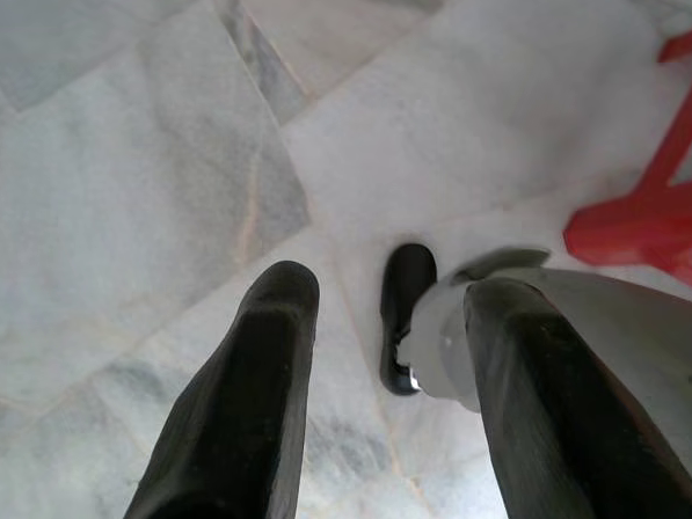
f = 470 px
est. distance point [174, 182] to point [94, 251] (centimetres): 13.7
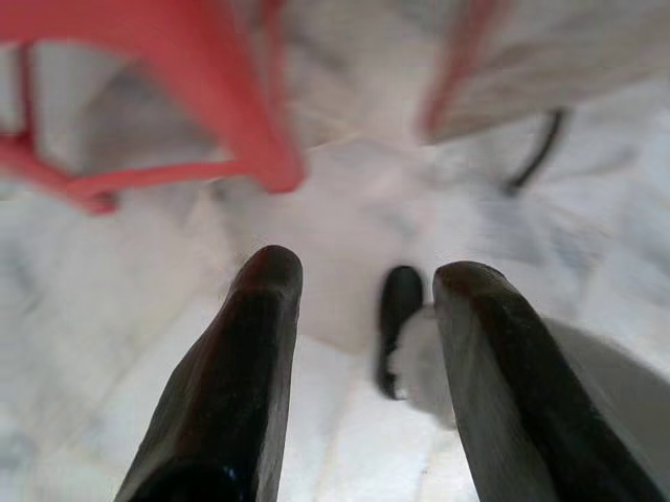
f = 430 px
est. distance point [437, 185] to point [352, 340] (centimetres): 26.7
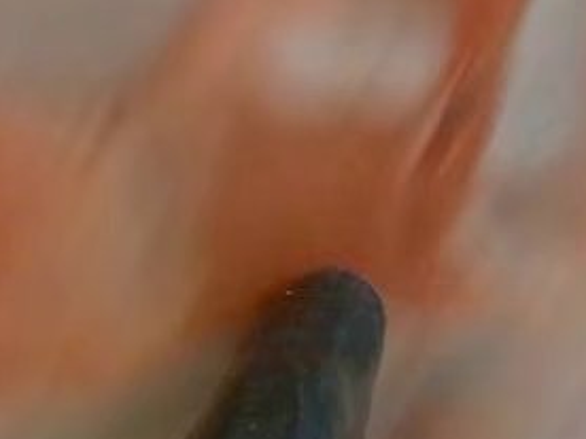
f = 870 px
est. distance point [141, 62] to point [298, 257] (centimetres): 3.2
